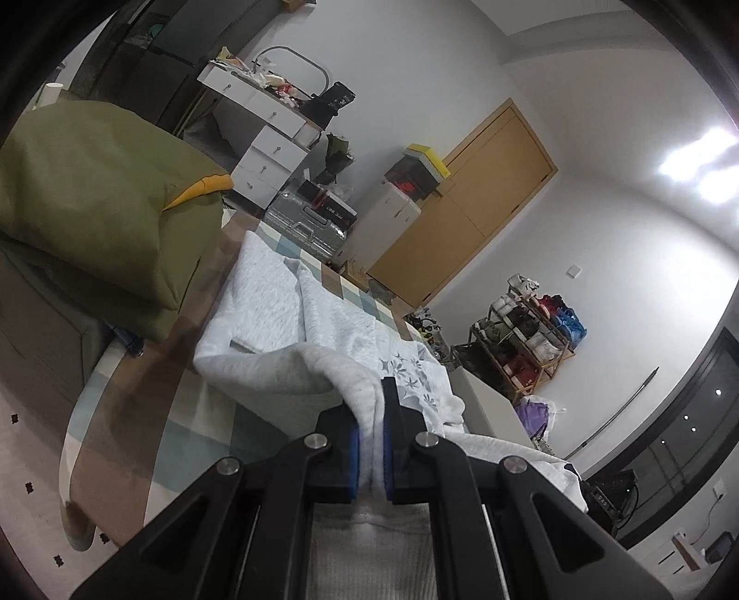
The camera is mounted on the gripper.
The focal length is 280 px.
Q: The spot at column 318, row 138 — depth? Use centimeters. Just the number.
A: 151
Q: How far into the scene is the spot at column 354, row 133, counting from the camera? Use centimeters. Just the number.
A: 175
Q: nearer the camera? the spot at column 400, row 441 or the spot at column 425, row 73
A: spot at column 400, row 441
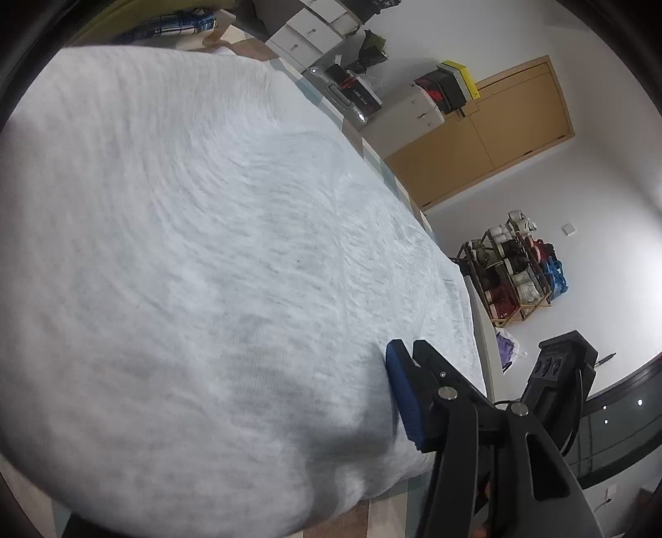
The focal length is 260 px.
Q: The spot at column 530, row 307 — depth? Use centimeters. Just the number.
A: 114
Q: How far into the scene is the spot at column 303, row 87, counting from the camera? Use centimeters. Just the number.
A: 30
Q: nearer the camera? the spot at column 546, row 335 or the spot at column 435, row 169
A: spot at column 546, row 335
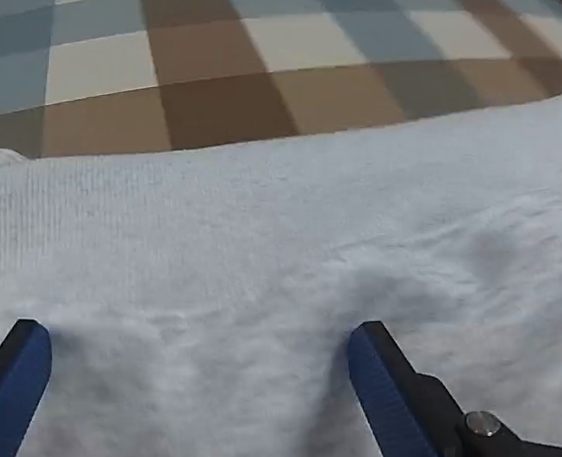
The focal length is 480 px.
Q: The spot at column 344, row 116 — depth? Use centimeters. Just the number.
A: 24
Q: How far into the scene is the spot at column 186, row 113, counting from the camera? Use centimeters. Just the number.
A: 23
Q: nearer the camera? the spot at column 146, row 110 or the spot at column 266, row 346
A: spot at column 266, row 346
